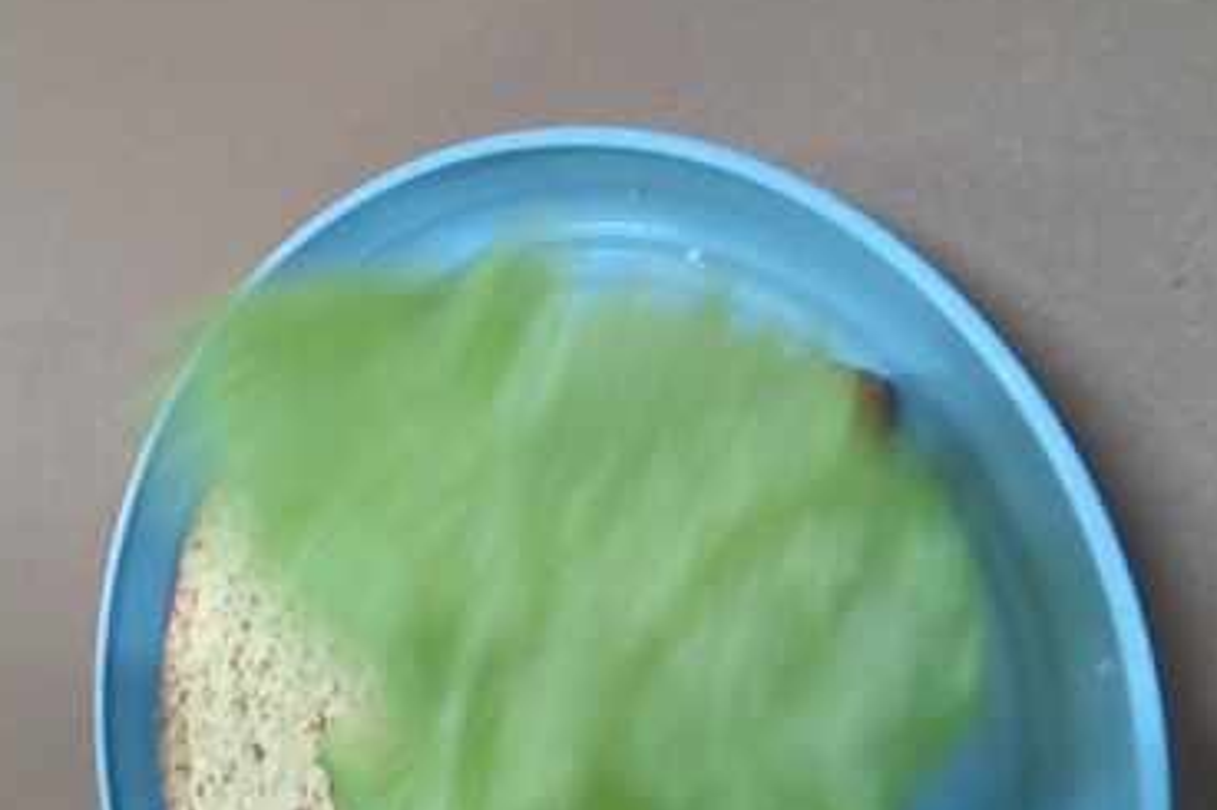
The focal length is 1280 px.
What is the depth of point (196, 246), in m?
0.294
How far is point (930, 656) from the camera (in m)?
0.167
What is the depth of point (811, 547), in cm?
17.3
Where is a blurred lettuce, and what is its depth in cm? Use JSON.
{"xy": [590, 540], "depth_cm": 18.5}
